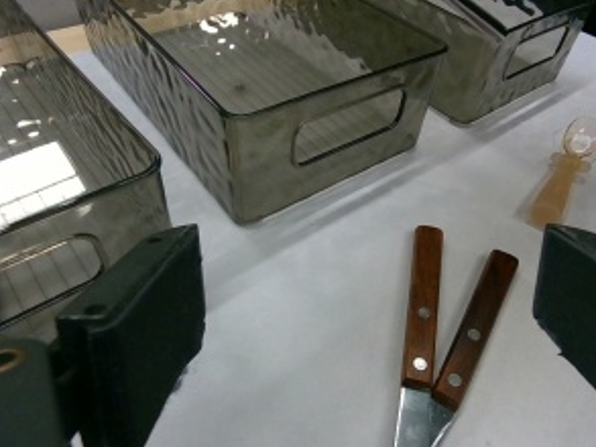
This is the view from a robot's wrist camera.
The estimated depth of point (293, 175) from the camera is 25.1 centimetres.
A straight line from point (94, 344) to the white worktop located at (312, 317) would be 16.4 centimetres long.
The camera's distance to point (94, 344) comes out to 6.4 centimetres.
The range from the camera to point (590, 393) is 19.6 centimetres.
The estimated depth of point (253, 313) from the camera is 22.1 centimetres.
In this image, the depth of the white worktop located at (312, 317) is roughly 22.1 centimetres.
